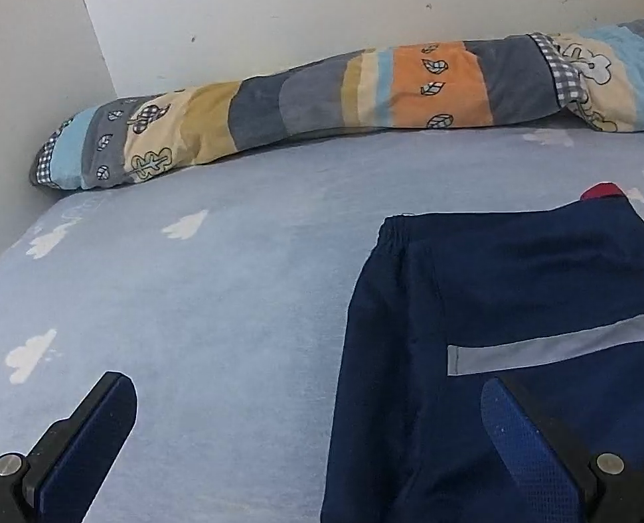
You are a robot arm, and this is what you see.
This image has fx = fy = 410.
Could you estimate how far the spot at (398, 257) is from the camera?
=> 30.2 cm
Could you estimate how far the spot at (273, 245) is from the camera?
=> 44.2 cm
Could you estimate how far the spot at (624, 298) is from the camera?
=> 21.5 cm
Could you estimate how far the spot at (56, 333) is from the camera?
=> 39.9 cm
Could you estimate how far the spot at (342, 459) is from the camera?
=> 19.1 cm
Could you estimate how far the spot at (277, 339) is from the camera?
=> 32.2 cm
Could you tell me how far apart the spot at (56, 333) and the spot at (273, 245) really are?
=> 27.6 cm
